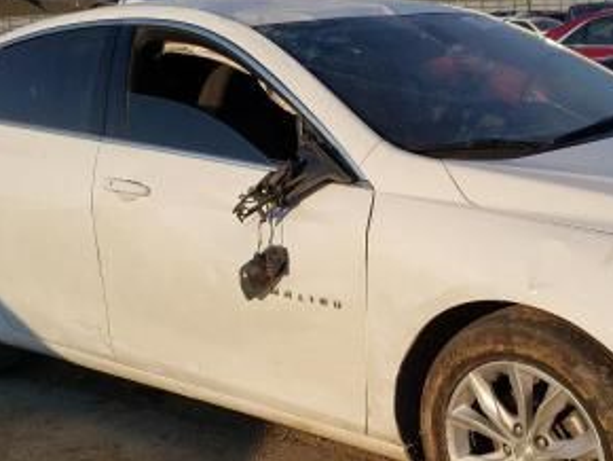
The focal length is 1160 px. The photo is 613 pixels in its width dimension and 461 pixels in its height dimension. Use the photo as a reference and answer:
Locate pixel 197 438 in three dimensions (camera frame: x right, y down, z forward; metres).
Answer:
(-0.41, 0.78, 4.39)

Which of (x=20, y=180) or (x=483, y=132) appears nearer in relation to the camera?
(x=483, y=132)

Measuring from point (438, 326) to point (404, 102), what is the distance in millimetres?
812

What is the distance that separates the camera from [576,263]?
2882mm

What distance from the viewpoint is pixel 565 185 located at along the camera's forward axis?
3.09 meters

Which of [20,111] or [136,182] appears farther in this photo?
[20,111]

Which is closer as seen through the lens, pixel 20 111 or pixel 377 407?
pixel 377 407

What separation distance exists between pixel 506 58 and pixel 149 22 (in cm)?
130

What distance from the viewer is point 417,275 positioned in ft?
10.5

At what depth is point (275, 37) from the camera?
393 centimetres

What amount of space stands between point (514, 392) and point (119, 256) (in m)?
1.65

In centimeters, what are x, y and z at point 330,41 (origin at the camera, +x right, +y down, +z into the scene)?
(9, -64, 396)

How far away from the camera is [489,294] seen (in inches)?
119

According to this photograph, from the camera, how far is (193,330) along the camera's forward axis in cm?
392

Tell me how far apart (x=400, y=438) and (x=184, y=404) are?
1.58 metres

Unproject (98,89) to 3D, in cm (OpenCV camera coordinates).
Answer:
(-76, -51, 442)

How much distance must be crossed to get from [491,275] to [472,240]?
0.13 metres

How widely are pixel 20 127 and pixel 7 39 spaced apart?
22.2 inches

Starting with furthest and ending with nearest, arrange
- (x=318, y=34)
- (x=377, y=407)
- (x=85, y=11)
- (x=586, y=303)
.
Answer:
(x=85, y=11)
(x=318, y=34)
(x=377, y=407)
(x=586, y=303)

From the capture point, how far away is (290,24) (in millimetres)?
4055

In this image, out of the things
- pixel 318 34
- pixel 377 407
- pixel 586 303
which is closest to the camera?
pixel 586 303

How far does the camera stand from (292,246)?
11.5 ft

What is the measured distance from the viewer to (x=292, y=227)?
352 centimetres
